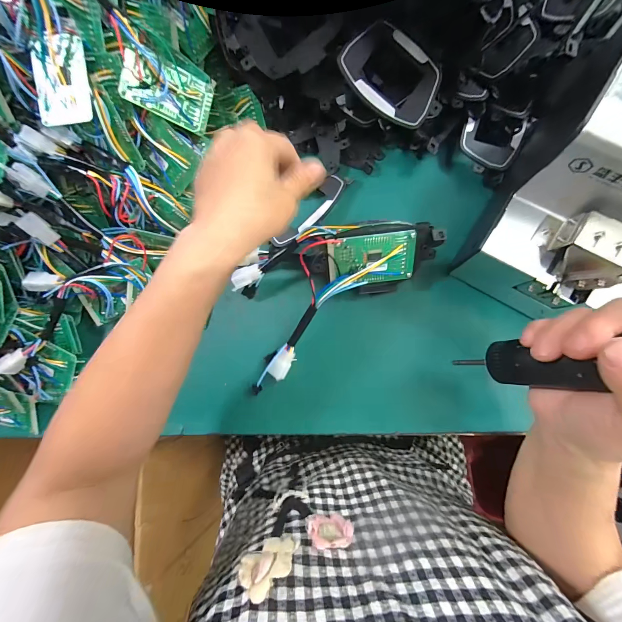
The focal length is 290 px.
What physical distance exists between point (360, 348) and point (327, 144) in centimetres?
23.3

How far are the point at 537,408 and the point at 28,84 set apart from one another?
497mm

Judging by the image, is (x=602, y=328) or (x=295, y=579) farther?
(x=295, y=579)

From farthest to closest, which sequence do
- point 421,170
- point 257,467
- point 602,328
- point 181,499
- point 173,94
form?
point 181,499, point 257,467, point 421,170, point 173,94, point 602,328

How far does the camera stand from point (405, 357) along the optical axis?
323 millimetres

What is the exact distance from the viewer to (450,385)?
0.30 m

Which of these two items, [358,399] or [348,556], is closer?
[348,556]

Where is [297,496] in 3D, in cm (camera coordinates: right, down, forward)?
(-1.3, 17.2, 26.9)

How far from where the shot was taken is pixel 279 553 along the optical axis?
18.9 centimetres

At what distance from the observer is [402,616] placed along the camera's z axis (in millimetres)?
169

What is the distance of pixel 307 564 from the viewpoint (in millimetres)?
201

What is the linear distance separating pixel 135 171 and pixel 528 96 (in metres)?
0.39

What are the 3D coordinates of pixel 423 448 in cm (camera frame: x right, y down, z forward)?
(16.9, 20.8, 43.7)

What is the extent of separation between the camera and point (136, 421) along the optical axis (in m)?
0.20

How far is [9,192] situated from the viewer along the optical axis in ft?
0.87

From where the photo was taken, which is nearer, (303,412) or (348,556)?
(348,556)

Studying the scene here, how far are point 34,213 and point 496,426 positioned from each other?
48.3 centimetres

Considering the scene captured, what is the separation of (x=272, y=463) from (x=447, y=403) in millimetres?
222

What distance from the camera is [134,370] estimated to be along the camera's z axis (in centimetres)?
19.2

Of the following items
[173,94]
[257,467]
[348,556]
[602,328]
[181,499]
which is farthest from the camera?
[181,499]

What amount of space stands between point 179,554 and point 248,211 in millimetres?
569

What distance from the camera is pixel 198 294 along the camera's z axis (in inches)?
7.57

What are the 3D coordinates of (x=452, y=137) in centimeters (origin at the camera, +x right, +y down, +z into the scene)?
(15.2, -18.6, 31.1)
